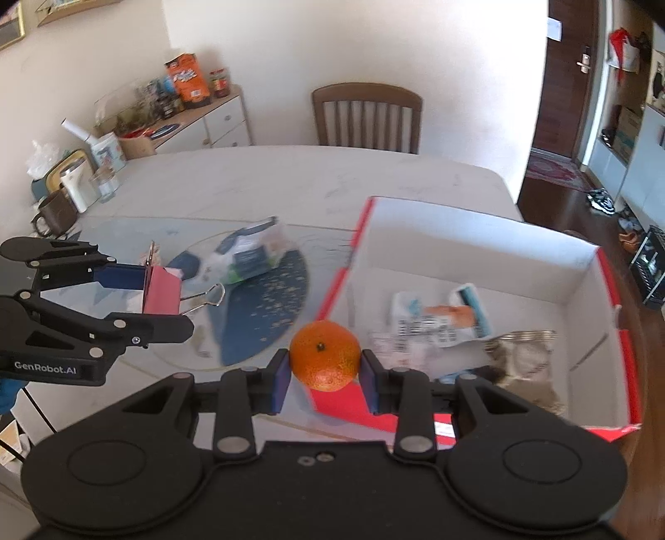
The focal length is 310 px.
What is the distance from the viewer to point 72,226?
0.612m

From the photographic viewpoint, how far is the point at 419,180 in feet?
1.786

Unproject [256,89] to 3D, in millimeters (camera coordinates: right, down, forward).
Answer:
(-314, -881, 1180)

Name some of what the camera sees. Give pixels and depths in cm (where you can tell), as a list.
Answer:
- snack bag (249, 254): 38.6 cm
- wooden chair (367, 119): 114.2 cm
- orange mandarin (324, 356): 13.3 cm
- red box (598, 266)
- blue table mat (266, 316): 36.9 cm

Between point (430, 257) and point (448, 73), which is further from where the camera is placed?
point (448, 73)

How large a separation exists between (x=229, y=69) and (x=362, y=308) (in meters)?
1.356

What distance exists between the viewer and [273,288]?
0.397m

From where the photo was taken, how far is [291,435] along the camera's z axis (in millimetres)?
269

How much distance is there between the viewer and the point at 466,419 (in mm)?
71

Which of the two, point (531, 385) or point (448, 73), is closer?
point (531, 385)

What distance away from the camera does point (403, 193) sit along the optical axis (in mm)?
518

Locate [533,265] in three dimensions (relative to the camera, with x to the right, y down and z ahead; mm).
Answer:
(244, -22, 305)

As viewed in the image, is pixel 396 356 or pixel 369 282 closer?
pixel 396 356

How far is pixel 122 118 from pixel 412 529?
132.4cm

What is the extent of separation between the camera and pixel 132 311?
367 mm

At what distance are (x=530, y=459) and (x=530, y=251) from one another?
1.068 feet

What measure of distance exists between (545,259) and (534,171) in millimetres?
2420

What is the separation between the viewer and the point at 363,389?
12.1cm
